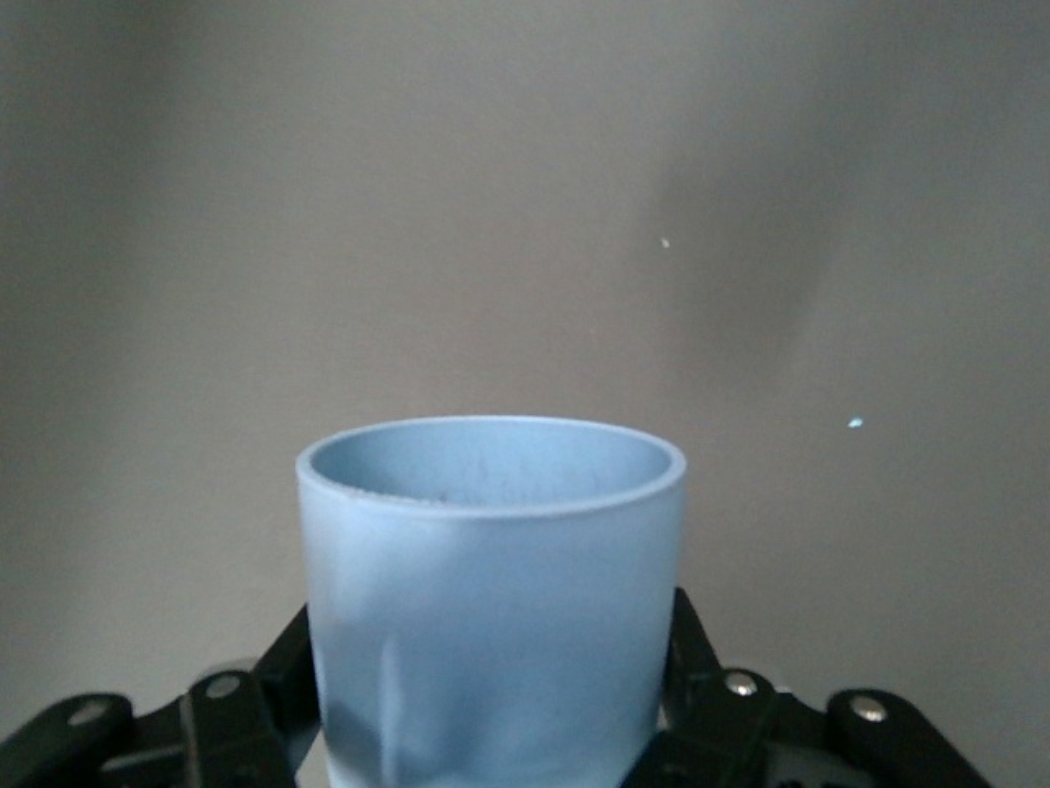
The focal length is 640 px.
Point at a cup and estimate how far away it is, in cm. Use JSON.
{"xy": [494, 554], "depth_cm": 9.3}
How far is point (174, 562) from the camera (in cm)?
41.6
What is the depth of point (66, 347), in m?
0.391
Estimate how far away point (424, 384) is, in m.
0.382
